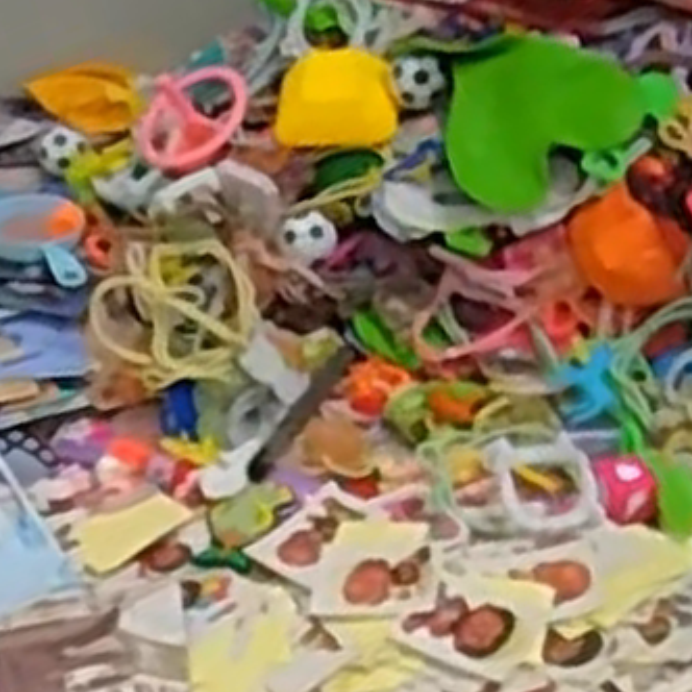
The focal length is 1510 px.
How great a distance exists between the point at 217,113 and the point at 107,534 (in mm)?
201

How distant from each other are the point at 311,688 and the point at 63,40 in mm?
400

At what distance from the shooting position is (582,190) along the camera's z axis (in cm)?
54.1

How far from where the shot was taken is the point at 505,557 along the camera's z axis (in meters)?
0.479

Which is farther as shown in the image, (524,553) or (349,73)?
(349,73)

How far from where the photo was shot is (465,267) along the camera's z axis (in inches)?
21.94

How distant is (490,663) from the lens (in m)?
0.443

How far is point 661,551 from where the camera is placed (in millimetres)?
479

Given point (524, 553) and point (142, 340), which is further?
point (142, 340)

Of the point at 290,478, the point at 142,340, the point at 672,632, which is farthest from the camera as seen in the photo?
the point at 142,340

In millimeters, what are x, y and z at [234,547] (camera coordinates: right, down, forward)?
(-37, 66, 496)

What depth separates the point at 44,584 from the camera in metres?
0.494

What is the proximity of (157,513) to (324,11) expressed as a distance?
232 millimetres

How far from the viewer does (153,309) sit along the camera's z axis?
0.571 metres

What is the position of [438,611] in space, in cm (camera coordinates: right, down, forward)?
(2.8, 8.1, 45.9)

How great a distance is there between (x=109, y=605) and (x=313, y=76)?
22.8 cm

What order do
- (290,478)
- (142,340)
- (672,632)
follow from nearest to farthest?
(672,632) < (290,478) < (142,340)

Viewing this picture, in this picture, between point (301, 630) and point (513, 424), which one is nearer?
point (301, 630)

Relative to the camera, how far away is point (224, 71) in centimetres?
62.8

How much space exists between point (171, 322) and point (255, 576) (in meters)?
0.126

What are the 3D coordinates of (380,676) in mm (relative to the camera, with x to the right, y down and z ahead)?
(10, 99, 450)

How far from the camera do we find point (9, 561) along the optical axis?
0.498 m

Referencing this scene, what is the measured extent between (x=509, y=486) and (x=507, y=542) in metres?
0.022
